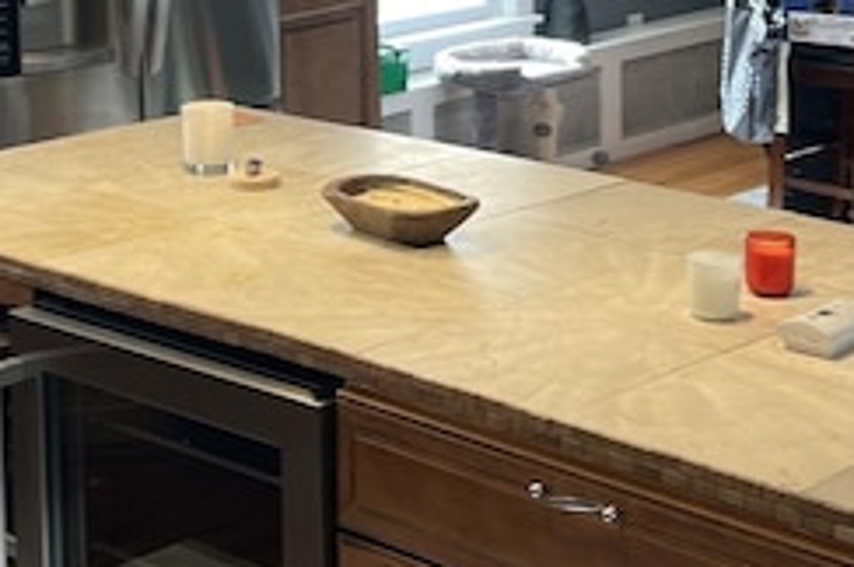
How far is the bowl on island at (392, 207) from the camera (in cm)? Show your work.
Endpoints: (323, 191), (475, 215)
Real size ≈ 20.5 cm
Size in the image = sqrt((475 - 323)^2 + (215 - 191)^2) = 154 px
Focal length ≈ 2240 px
Depth = focal length * real size / size in the image = 2240 * 20.5 / 154 = 298.2 cm
